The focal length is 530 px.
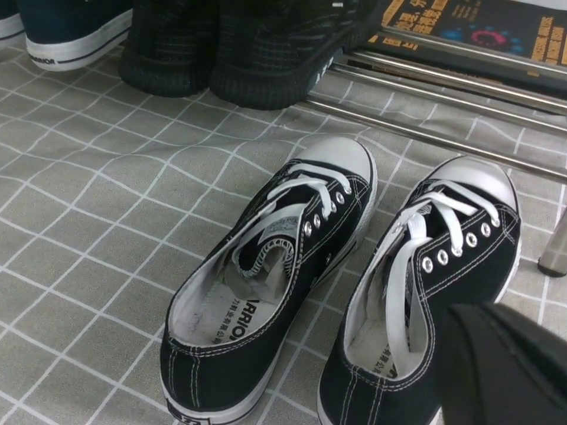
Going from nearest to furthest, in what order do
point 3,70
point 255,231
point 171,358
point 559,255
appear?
point 171,358 < point 255,231 < point 559,255 < point 3,70

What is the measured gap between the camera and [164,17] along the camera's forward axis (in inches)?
16.40

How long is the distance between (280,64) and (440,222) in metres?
0.17

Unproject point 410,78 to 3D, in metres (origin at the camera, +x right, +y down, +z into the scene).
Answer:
(0.139, -0.148, 0.602)

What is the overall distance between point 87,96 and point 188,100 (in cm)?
11.4

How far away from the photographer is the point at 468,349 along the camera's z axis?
0.339ft

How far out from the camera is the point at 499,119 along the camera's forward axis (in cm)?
55.9

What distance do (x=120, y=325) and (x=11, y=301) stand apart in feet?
0.28

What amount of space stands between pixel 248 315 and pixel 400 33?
0.41m

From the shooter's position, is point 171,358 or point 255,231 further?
point 255,231

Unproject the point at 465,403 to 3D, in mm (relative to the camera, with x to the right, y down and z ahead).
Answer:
(33, 34, 98)

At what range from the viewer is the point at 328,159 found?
0.43 m

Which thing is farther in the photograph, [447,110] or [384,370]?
[447,110]

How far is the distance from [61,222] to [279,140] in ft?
0.72

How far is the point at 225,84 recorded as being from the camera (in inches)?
17.20

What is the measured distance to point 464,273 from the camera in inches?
14.06

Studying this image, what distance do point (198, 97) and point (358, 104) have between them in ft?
0.58

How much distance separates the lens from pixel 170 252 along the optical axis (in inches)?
16.78

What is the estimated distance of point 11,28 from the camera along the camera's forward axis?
1.593 feet

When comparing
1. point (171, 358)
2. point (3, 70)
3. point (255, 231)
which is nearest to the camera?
point (171, 358)

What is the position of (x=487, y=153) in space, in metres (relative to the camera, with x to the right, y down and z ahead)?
(0.189, -0.055, 0.512)

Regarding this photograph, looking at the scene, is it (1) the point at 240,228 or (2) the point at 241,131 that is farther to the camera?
(2) the point at 241,131

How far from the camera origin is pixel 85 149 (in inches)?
20.48
